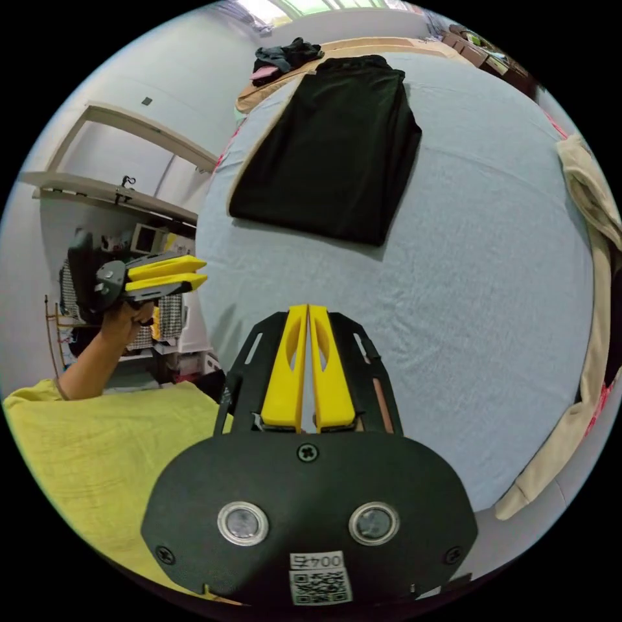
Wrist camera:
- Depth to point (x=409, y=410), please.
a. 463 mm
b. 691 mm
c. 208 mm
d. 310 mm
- c.
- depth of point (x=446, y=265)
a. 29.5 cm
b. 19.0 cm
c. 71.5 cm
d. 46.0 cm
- b.
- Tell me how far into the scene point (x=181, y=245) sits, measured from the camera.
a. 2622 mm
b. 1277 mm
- b.
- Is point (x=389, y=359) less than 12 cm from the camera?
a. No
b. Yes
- a.
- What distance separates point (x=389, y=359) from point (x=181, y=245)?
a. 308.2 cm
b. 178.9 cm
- b.
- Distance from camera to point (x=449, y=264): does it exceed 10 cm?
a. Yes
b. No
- a.
